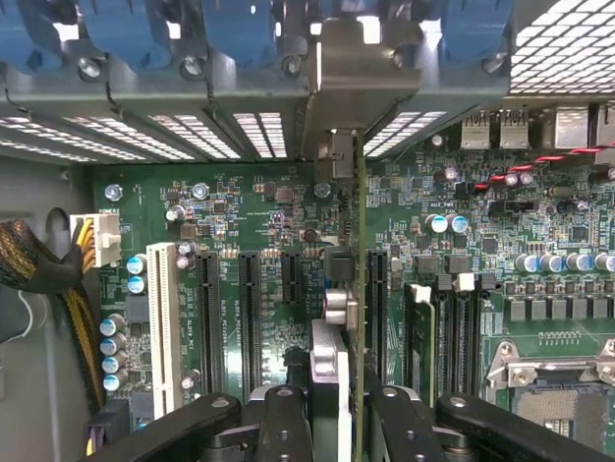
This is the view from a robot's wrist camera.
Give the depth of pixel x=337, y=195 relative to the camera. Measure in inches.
Relative to the camera, pixel x=337, y=195 sits at a depth of 7.5 inches.
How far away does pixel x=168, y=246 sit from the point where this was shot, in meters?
Pixel x=168, y=246 lies at roughly 0.178 meters from the camera.
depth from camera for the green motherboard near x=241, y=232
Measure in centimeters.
From where the picture was taken, the green motherboard near x=241, y=232 is about 18.9 centimeters away.
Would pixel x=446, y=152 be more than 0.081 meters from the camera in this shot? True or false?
True
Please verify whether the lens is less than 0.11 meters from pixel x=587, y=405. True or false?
False
